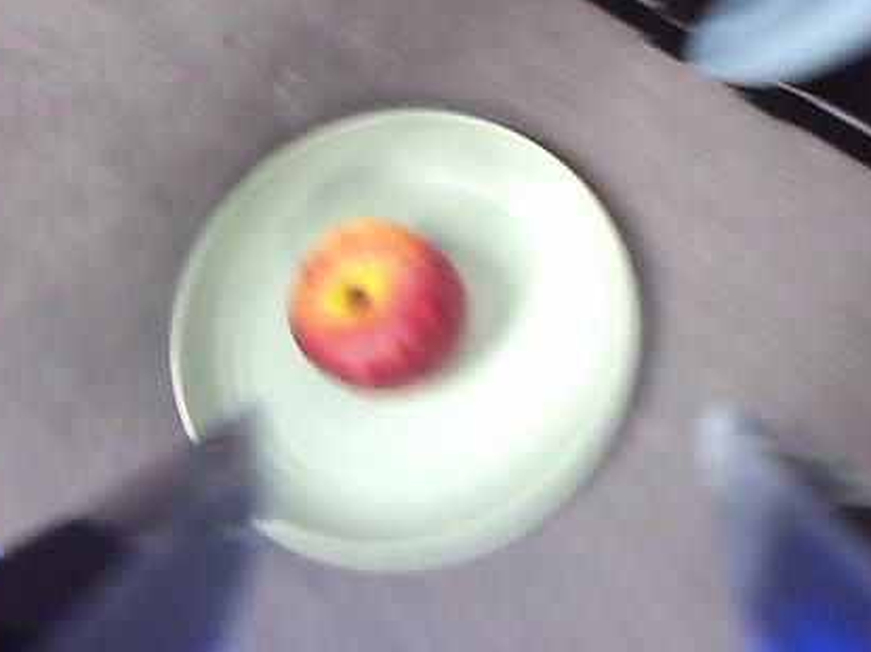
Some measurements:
To fit around the apple, the fingers should spread 3 inches.
Measured from the camera, the apple is 14 inches away.
